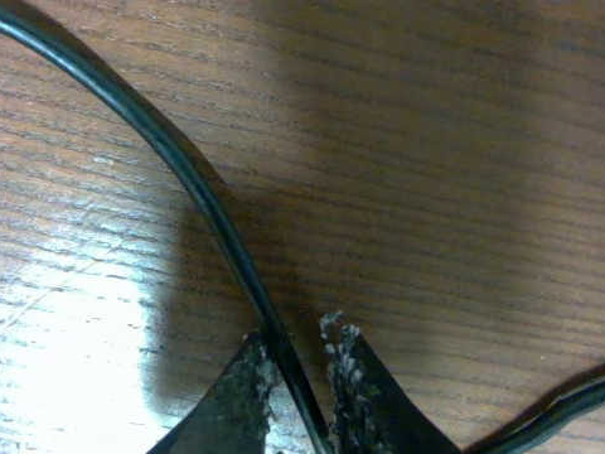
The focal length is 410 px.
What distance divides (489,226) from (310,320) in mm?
49

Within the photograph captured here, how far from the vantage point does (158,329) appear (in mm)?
95

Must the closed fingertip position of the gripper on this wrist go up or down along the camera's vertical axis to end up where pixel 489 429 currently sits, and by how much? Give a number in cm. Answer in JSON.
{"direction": "down", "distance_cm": 1.9}

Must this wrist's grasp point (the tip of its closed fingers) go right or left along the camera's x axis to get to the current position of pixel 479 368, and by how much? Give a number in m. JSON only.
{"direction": "right", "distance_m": 0.047}

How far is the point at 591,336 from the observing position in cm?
10.8

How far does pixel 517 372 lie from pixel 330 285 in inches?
2.17

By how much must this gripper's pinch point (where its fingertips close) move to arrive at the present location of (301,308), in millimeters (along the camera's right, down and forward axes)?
(2, -15, 3)

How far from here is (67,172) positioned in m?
0.088

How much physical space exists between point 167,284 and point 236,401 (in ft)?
0.127

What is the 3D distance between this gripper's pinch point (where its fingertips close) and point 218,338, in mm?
20

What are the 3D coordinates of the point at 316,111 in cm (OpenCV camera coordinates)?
(0.3, -2.6, 9.3)

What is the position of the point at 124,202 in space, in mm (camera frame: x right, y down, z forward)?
(-40, -6, 90)

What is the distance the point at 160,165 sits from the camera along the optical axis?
90mm

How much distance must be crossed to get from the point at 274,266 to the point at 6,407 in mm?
70

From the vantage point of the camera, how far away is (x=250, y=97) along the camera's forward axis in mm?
91

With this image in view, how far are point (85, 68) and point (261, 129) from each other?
1.53 inches

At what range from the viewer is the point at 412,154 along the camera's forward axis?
96mm

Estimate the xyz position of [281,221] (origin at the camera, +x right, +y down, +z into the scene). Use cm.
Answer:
(-0.5, -0.1, 9.5)

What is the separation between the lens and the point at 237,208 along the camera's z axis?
93mm

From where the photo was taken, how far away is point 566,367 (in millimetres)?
108

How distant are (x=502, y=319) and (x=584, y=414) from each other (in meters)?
0.036

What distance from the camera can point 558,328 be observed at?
0.349ft
